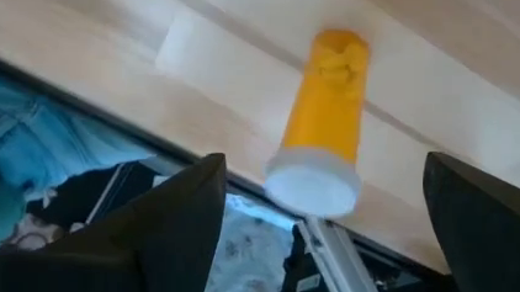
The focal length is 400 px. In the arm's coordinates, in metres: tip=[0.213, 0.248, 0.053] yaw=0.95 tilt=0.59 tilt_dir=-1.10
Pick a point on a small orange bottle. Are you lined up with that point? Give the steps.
Small orange bottle: pixel (313, 181)
Spot straight below the gripper: (327, 162)
Offset right in the image ≈ -0.002 m
Offset up in the image ≈ 0.001 m
Image right, in the arm's axes = (cos(yaw), sin(yaw)) = (cos(0.95), sin(0.95)) = (0.582, 0.813)
Image up, in the arm's axes = (-sin(yaw), cos(yaw)) = (-0.813, 0.582)
Move = offset right × image right + offset up × image up = -0.002 × (0.582, 0.813) + 0.001 × (-0.813, 0.582) = (-0.002, -0.001) m
New position = tip + move = (0.213, 0.248) + (-0.002, -0.001) = (0.211, 0.247) m
Distance to move = √((-0.002)² + (-0.001)²) = 0.002 m
Lined up (within 0.02 m)? 0.002 < 0.02, so yes
